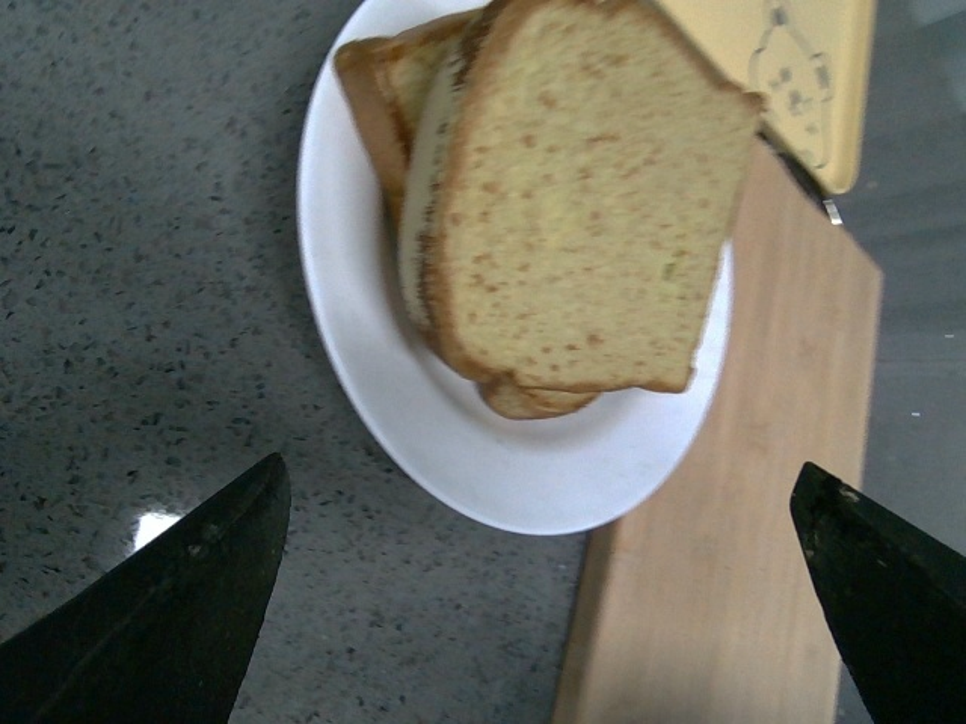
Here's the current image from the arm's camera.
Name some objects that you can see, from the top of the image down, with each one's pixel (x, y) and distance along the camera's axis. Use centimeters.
- yellow plastic tray: [811, 59], 40.7 cm
- bread slice: [385, 82], 15.3 cm
- bread slice: [575, 175], 15.8 cm
- white plate: [592, 466], 22.4 cm
- wooden cutting board: [698, 605], 27.6 cm

